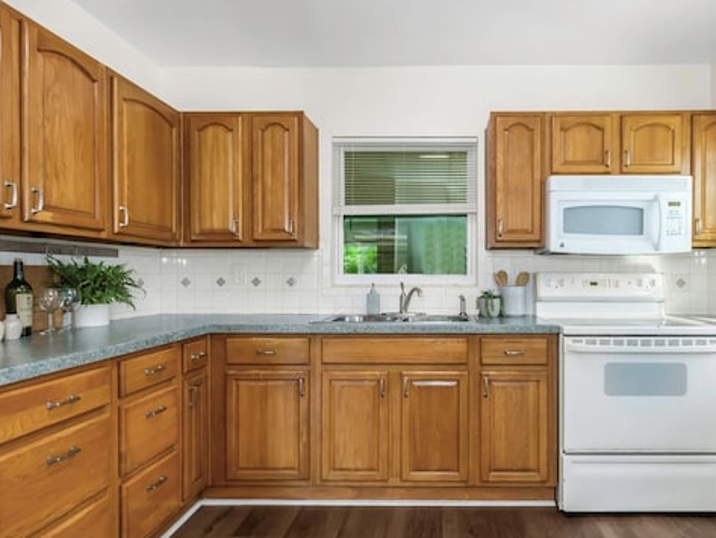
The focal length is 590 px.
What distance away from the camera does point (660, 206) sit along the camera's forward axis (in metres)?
3.27

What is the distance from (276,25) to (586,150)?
1.83 m

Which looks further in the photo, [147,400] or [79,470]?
[147,400]

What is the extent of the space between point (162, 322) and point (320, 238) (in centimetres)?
114

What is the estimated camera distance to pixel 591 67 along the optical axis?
3.72m

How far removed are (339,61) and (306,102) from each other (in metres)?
0.33

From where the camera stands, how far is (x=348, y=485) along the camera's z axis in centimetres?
301

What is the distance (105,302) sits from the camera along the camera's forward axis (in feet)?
9.16

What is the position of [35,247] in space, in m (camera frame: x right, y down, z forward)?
(-1.46, -0.10, 2.56)

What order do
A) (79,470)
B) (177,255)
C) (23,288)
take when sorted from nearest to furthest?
(79,470) < (23,288) < (177,255)

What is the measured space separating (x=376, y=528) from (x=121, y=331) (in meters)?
1.49

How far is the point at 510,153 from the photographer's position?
334cm

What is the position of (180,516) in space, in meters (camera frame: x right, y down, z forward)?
(-0.84, 1.17, 2.72)

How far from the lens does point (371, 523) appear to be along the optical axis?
2.81 metres

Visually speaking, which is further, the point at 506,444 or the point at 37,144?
the point at 506,444

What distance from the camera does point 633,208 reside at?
3303 millimetres

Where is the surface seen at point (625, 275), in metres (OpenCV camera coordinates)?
(1.57, 0.04, 3.59)

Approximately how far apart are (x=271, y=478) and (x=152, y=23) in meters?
2.45

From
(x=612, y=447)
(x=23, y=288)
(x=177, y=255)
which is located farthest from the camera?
(x=177, y=255)

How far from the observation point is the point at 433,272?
12.4 feet

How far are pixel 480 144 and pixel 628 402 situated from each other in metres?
1.70

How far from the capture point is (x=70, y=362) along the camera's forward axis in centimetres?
178

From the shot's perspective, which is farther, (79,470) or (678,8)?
(678,8)
